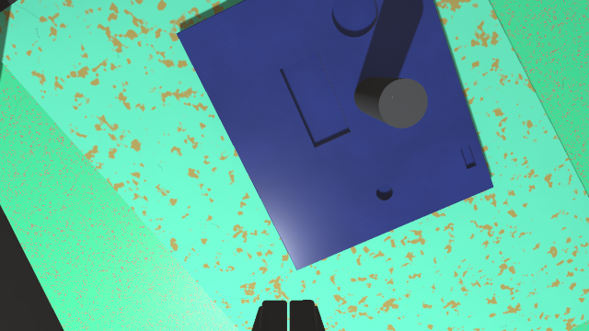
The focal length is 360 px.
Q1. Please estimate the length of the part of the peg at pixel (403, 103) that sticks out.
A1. 2.5 inches.

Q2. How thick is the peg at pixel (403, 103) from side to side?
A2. 1.0 inches.

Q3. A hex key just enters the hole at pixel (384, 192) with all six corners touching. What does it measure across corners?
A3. 0.5 inches.

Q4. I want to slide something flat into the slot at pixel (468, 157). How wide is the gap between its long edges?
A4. 0.3 inches.

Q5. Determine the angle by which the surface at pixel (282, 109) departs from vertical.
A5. 90°.

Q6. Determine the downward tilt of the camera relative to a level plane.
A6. 75°.

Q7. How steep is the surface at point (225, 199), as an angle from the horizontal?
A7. 0°.

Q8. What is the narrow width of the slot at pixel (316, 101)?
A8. 1.1 inches.

